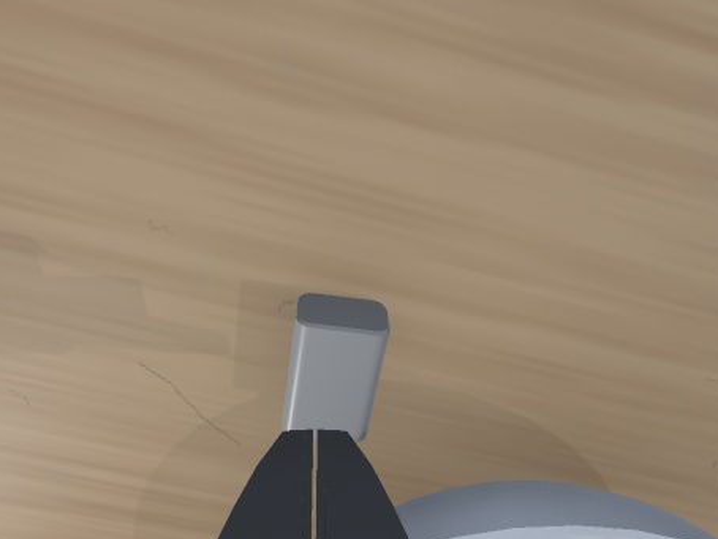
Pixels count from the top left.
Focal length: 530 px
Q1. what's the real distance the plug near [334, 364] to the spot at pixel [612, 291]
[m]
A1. Close to 0.075 m.

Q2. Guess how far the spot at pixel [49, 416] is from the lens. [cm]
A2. That's 15.4 cm.

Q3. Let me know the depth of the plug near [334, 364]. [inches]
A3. Roughly 5.1 in from the viewpoint.

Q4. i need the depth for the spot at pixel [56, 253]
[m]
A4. It's about 0.130 m away.

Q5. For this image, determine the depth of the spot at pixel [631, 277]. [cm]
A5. Roughly 14.1 cm.

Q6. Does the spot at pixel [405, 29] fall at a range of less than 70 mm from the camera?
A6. no

